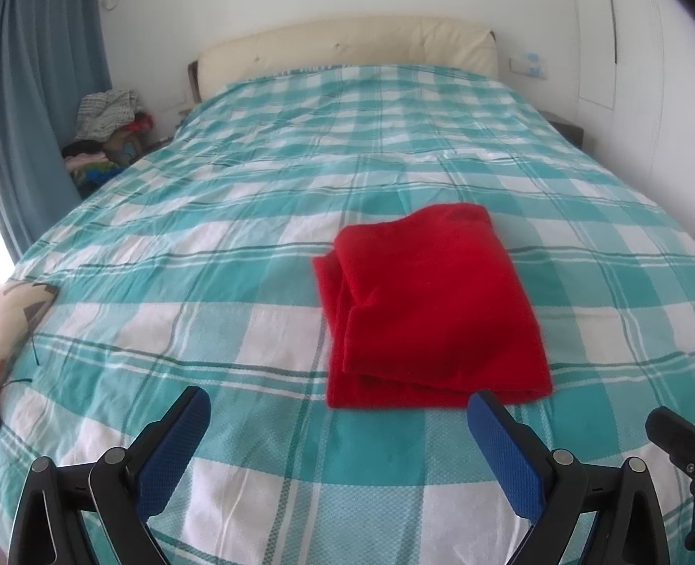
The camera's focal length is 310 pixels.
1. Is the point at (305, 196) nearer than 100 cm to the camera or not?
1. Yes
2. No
1. Yes
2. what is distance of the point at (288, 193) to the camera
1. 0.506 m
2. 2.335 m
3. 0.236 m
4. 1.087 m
1. 0.506 m
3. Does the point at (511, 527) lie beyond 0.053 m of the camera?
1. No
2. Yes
2. Yes
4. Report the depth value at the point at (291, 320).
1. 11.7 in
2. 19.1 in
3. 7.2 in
1. 11.7 in
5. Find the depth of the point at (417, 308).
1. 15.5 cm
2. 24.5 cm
2. 24.5 cm
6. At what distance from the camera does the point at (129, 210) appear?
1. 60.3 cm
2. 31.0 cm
1. 60.3 cm
